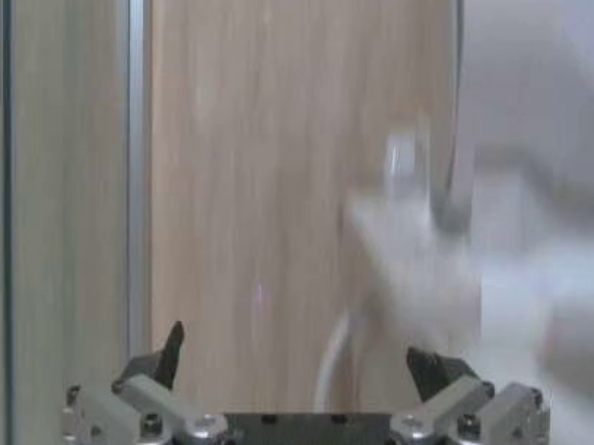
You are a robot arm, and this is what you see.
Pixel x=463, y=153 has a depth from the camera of 51 centimeters.
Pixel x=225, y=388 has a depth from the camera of 85 centimeters.
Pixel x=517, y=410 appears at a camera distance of 15 centimeters.
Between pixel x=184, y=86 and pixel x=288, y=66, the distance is 19 centimeters.
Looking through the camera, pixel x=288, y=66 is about 85 centimeters away.
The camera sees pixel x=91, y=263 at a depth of 80 centimeters.
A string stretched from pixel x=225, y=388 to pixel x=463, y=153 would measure 54 centimeters.
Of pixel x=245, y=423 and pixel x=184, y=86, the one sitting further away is pixel x=184, y=86.
